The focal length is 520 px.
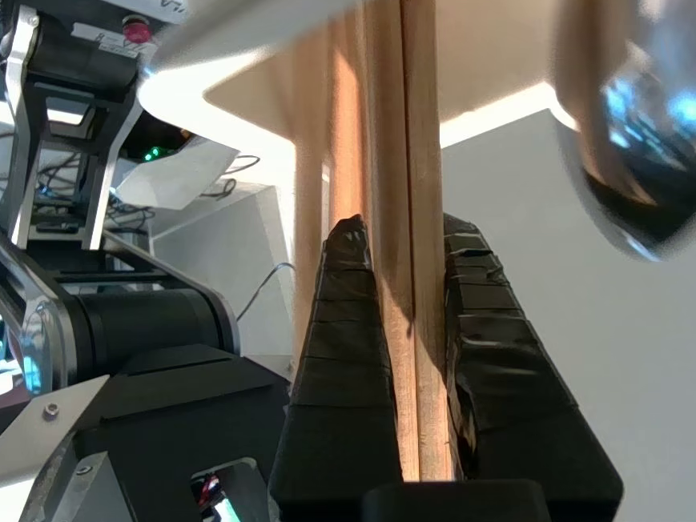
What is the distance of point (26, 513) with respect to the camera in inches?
14.13

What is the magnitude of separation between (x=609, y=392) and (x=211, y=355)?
2.143 feet

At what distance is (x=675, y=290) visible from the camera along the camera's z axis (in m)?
0.780

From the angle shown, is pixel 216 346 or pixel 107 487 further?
pixel 216 346

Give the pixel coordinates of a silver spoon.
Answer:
(650,103)

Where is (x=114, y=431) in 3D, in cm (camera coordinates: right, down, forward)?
(-16.9, 12.4, 37.9)

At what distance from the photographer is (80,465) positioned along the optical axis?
14.38 inches

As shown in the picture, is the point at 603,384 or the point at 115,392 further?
the point at 603,384

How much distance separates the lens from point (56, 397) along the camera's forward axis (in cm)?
37.5

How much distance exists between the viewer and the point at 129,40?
554 mm

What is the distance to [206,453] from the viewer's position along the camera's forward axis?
0.402m

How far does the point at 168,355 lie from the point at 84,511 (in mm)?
133

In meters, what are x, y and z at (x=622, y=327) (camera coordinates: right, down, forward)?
(0.437, 0.106, 0.820)

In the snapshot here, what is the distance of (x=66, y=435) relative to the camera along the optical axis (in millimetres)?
359

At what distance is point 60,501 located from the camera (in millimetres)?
388

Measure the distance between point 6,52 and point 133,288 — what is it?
30.2cm

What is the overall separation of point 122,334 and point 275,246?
1.012m

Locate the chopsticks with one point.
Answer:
(402, 127)

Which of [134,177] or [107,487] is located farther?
[134,177]
